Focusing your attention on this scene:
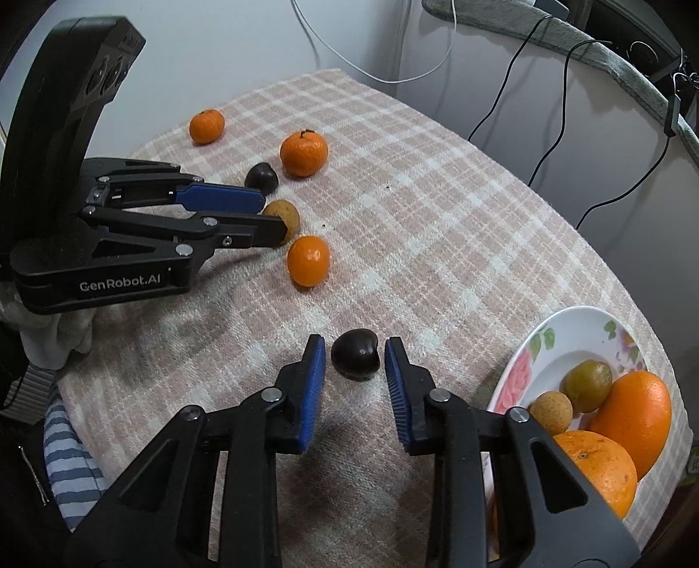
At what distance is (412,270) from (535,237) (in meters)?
0.121

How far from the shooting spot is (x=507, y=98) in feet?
0.982

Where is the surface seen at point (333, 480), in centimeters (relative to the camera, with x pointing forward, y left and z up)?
(10.1, 0.9, -9.7)

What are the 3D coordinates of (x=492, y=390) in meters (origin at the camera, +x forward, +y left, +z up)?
(0.127, -0.079, -0.065)

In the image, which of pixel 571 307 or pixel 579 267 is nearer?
pixel 571 307

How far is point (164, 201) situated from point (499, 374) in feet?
0.734

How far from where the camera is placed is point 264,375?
0.125 metres

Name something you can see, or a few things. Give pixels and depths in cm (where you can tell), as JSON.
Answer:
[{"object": "striped sleeve", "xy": [70, 463]}, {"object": "dark plum", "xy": [355, 359], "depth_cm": 11.9}, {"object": "floral plate", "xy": [564, 345], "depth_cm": 11.6}]

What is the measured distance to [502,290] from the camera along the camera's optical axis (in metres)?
0.158

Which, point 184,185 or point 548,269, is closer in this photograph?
point 184,185

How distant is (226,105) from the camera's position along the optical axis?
26.4cm

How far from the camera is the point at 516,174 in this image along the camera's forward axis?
0.375 metres

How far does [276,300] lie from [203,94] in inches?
11.96

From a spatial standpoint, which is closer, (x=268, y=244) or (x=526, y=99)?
(x=268, y=244)

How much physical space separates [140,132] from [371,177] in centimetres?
29.3

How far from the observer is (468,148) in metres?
0.231

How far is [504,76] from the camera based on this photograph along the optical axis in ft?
0.906

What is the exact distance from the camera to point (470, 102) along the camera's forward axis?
0.358 metres
